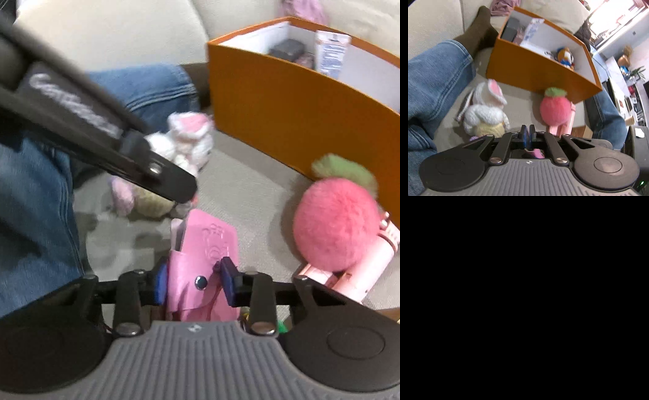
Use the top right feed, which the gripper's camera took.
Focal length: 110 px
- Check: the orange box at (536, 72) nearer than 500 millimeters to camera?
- yes
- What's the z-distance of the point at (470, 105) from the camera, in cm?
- about 19.1 centimeters
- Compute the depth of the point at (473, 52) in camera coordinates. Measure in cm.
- about 22.5 centimeters
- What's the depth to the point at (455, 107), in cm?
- about 19.3 centimeters
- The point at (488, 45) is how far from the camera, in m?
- about 0.285 meters
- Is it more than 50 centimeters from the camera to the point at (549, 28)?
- no
